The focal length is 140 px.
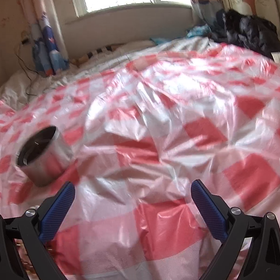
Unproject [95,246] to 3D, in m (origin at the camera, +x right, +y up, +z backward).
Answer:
(-0.036, -0.090, -0.092)

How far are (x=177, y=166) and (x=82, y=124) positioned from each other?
8.28 inches

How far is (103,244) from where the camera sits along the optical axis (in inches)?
3.63

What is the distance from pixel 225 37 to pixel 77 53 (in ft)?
3.563

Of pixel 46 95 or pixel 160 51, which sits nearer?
pixel 46 95

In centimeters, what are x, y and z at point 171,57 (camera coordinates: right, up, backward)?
(15.0, 37.7, -56.8)

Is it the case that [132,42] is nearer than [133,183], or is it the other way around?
[133,183]

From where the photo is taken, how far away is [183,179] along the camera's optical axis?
14.3cm

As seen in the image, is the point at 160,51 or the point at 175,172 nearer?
the point at 175,172

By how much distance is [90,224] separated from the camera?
0.376ft

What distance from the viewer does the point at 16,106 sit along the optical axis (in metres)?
0.561

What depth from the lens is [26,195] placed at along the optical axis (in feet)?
0.538

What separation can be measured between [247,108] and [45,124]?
0.463 m

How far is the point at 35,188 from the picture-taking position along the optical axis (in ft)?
0.582

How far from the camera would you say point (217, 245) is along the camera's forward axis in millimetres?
72

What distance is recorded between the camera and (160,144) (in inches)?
8.02

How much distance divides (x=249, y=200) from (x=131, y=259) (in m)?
0.115
